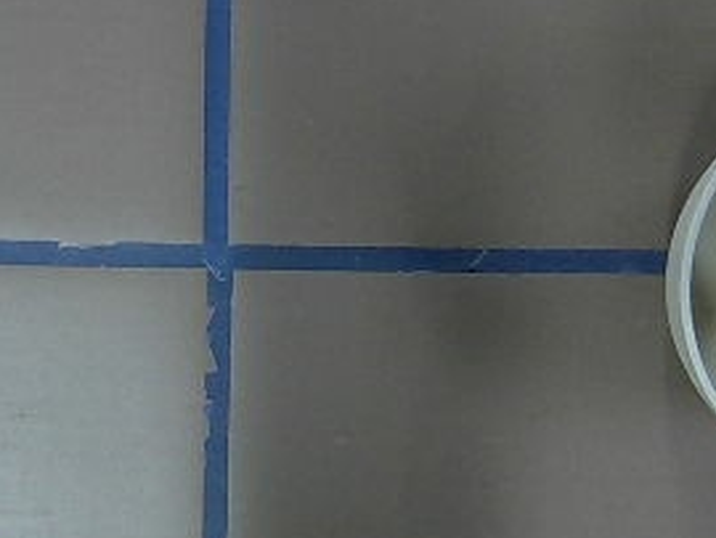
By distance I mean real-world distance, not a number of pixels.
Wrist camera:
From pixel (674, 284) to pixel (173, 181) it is 7.6in.
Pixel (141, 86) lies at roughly 18.9in from the camera.
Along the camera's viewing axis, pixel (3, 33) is 18.7in out.
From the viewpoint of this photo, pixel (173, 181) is 19.0in away.
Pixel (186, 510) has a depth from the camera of 19.2in.
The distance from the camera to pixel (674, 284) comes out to 17.6in.
